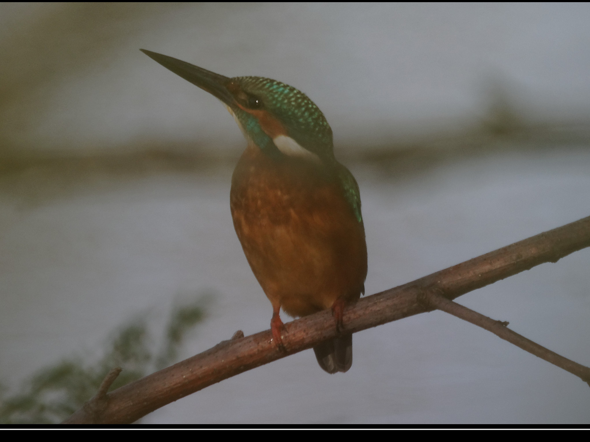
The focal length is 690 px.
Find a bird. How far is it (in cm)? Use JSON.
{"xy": [292, 203], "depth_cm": 25.3}
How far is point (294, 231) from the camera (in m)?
0.253
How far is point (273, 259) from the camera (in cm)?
25.7
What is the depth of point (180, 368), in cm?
24.3
